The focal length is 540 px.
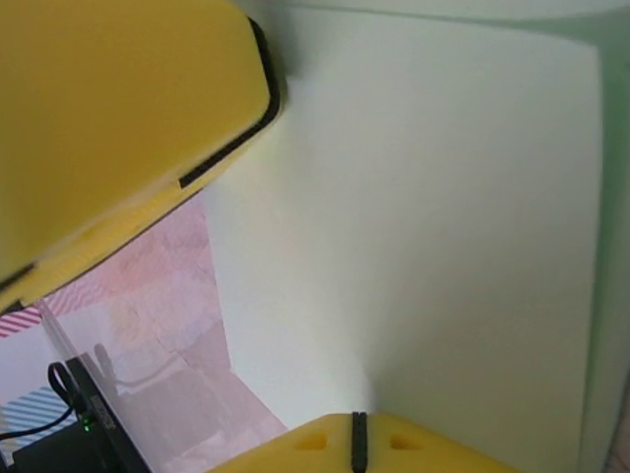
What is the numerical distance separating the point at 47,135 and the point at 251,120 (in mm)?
25

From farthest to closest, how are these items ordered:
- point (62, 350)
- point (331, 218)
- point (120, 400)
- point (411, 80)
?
1. point (62, 350)
2. point (120, 400)
3. point (331, 218)
4. point (411, 80)

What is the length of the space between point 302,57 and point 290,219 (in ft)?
0.096

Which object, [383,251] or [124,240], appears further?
[124,240]

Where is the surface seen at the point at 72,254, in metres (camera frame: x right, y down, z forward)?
(-0.030, 0.002, 0.069)

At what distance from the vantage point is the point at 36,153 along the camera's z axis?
0.180ft

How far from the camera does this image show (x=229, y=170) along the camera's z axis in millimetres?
108

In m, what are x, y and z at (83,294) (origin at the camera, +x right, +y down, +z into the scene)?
(-0.136, 0.034, 0.327)

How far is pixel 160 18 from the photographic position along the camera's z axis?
6.2cm

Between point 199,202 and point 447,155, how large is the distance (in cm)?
7.9

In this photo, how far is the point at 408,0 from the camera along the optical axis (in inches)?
2.27

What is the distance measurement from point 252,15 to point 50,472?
40.5 centimetres

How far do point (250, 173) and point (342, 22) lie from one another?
0.131 ft

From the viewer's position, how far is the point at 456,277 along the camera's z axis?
0.215 ft

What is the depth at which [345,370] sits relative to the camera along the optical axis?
9.7 centimetres

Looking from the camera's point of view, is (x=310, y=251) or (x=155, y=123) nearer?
(x=155, y=123)

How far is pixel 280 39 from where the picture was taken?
0.079 metres

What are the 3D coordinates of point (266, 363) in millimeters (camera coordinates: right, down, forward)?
(-11, 29, 127)

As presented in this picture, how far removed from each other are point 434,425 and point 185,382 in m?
0.137

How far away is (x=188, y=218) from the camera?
0.137m

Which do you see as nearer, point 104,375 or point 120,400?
point 120,400

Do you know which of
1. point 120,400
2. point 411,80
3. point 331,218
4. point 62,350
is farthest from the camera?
point 62,350

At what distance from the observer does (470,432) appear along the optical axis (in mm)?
73
